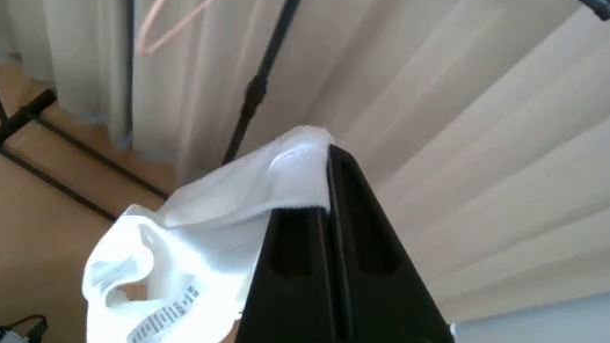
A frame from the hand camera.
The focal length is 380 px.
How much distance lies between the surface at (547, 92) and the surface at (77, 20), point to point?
115.1 cm

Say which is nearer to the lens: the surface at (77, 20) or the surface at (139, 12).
the surface at (139, 12)

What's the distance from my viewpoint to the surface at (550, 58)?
60.5 cm

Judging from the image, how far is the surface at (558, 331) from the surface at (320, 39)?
99.2 cm

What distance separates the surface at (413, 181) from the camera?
95.5 cm

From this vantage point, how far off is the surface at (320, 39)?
78.7 cm

